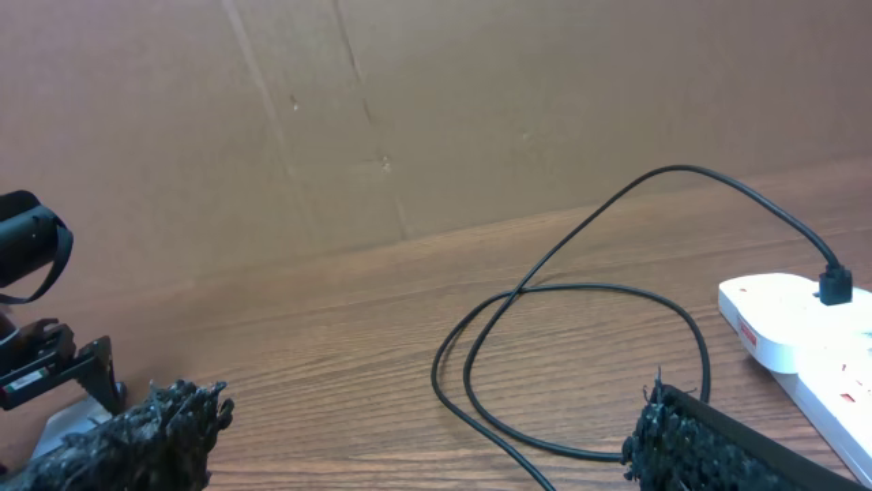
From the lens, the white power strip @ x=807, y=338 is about 26 centimetres away.
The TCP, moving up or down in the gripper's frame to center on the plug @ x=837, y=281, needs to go 5 centimetres down.
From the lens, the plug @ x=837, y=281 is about 26 centimetres away.
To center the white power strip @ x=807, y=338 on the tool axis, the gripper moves 22 centimetres to the right and 9 centimetres down.
